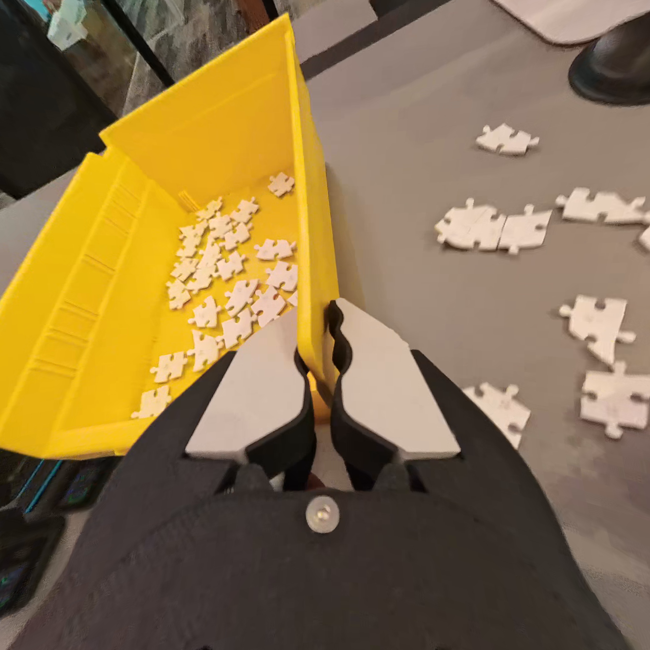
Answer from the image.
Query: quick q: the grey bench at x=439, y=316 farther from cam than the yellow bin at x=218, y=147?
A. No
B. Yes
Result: A.
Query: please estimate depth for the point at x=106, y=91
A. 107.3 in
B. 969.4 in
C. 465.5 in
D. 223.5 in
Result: A.
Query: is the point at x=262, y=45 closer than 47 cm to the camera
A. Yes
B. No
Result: A.
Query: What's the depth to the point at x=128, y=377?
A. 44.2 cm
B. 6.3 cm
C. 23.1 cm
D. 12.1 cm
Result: C.
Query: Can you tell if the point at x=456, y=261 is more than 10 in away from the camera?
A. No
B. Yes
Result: A.
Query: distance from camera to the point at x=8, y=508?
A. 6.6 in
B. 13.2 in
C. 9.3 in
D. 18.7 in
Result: C.
